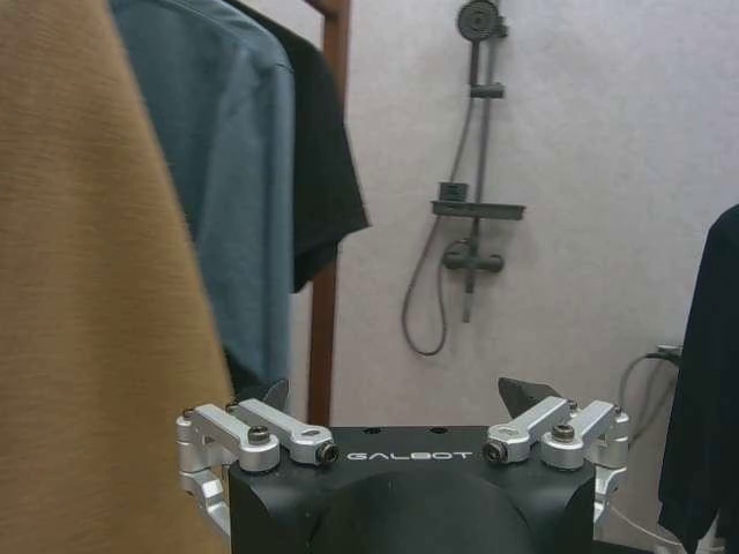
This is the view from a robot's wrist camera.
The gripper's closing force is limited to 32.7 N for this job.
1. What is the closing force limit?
The closing force limit is 32.7 N.
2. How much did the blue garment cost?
The photo can't show what the blue garment cost.
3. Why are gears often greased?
Grease reduces friction and wear between the gear teeth.
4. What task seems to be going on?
Handling hanging clothes
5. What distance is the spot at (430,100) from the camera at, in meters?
About 1.50 m.
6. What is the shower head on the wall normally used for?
It is normally used to spray water for washing.
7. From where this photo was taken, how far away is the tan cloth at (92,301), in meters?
It's roughly 0.22 m from the lens.
